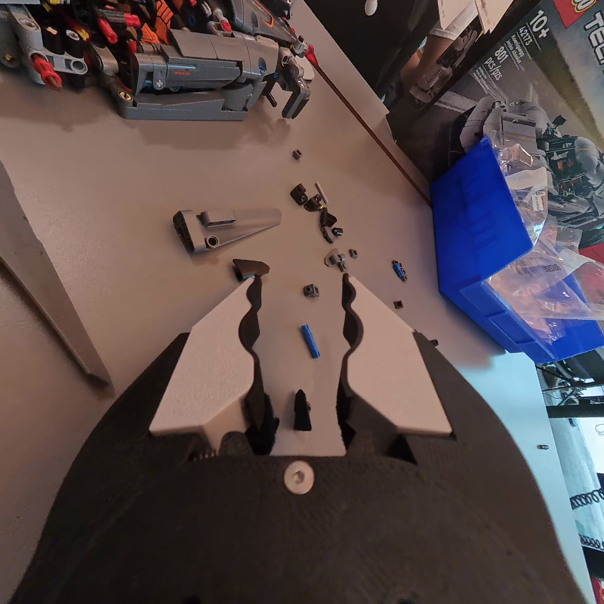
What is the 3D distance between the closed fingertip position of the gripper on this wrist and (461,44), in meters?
0.484

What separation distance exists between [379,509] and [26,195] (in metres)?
0.174

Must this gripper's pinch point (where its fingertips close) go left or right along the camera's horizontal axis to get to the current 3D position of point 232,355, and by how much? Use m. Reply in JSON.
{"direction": "left", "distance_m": 0.023}

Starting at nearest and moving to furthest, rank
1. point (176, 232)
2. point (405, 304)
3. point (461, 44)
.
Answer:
point (176, 232)
point (405, 304)
point (461, 44)

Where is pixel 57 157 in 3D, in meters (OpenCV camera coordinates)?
(-0.121, -0.072, 0.126)

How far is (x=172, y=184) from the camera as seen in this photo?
0.519 feet

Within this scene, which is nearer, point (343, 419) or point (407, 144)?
point (343, 419)

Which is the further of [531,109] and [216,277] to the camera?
[531,109]

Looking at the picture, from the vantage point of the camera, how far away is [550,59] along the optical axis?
0.334 metres

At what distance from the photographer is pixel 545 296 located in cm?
36.1

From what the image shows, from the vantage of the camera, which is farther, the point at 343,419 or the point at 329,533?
the point at 343,419

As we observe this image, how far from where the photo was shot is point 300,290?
0.189 metres

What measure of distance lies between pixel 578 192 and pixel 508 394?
0.383 meters

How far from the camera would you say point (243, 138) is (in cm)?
21.4

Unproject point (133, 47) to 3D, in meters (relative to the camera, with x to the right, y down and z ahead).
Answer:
(-0.094, -0.143, 0.142)

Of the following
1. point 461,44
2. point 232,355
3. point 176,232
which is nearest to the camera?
point 232,355

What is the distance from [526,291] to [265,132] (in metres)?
0.404

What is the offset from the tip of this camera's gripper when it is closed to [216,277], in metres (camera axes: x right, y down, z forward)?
(-0.052, 0.000, 0.001)

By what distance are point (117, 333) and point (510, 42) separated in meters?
0.547

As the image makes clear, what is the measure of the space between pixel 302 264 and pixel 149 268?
0.350ft

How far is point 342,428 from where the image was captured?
16.5 cm

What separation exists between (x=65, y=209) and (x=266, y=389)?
0.134 m

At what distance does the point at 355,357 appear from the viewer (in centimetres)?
8.2

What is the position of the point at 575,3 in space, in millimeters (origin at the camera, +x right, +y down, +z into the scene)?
(320, -350, 297)

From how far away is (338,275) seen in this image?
0.222m

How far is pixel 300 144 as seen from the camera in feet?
0.864

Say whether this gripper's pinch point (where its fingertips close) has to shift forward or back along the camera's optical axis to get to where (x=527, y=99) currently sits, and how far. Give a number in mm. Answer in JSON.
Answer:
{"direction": "forward", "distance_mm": 215}
